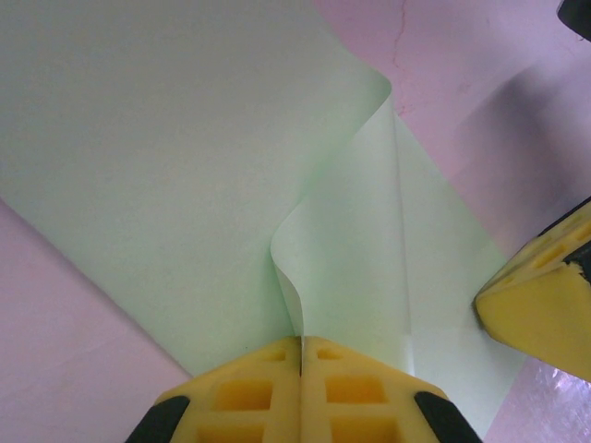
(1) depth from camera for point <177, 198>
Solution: Approximately 9.0 centimeters.
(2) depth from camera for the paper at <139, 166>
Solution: Approximately 8.8 centimeters.
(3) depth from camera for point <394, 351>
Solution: Approximately 10.7 centimeters.
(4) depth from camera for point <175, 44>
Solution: Approximately 9.5 centimeters.
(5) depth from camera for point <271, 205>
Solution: Approximately 10.0 centimeters.
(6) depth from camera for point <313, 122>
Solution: Approximately 10.9 centimeters.
